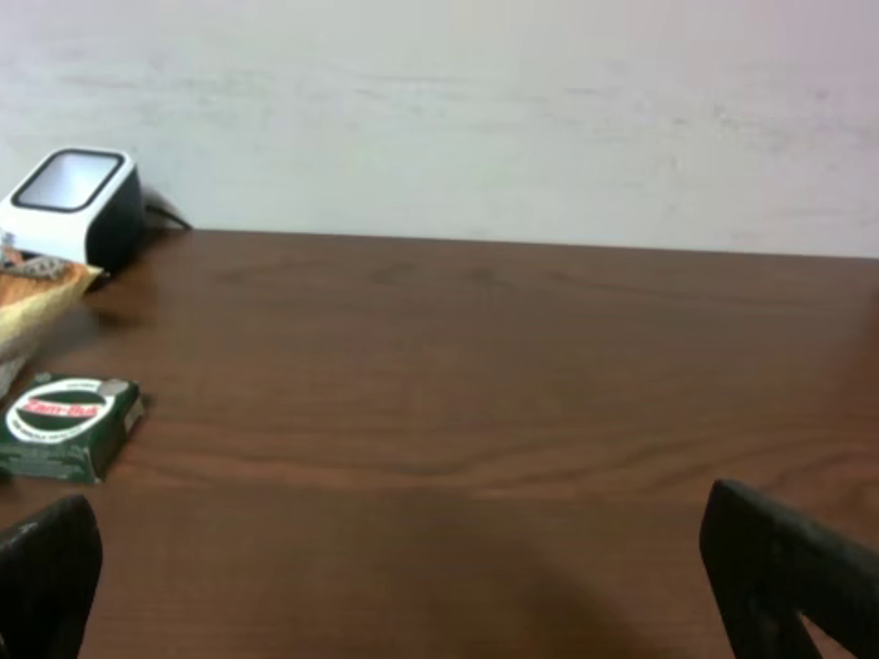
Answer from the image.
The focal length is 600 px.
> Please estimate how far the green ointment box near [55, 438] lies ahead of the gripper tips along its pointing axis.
It's 18.6 cm.
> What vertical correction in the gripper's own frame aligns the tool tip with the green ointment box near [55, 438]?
It's 11.2 cm down in the gripper's frame.
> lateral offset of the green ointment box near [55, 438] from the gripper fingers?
Around 17.6 cm left.
